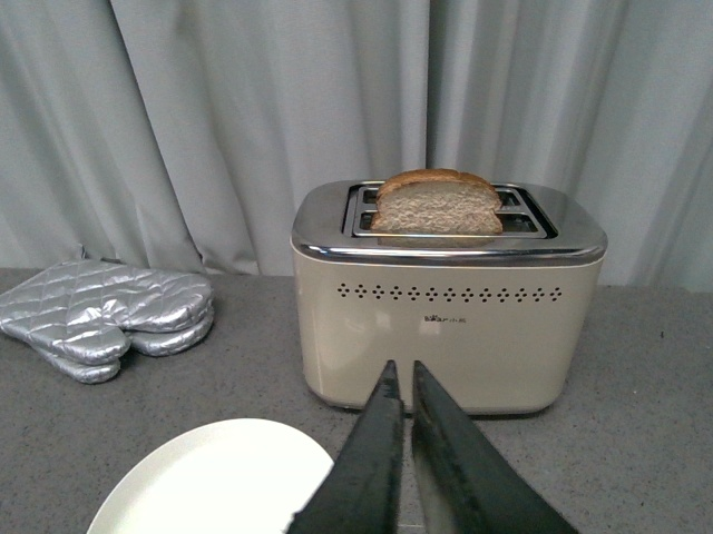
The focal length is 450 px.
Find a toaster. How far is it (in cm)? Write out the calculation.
Pixel: (488, 308)
Edge pixels: (297, 295), (590, 300)
Apparent size = sqrt((590 - 297)^2 + (300 - 295)^2) = 293 px
Physical size: about 23.3 cm
Distance from the camera = focal length * physical size / apparent size = 450 * 23.3 / 293 = 35.8 cm
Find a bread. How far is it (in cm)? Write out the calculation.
Pixel: (425, 200)
Edge pixels: (377, 201), (500, 201)
Apparent size = 500 - 377 = 123 px
Physical size: about 9.4 cm
Distance from the camera = focal length * physical size / apparent size = 450 * 9.4 / 123 = 34.4 cm
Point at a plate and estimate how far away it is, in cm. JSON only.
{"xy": [236, 475], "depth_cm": 36.2}
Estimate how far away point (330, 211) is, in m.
0.380
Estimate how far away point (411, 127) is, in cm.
52.8
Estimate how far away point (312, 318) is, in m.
0.369
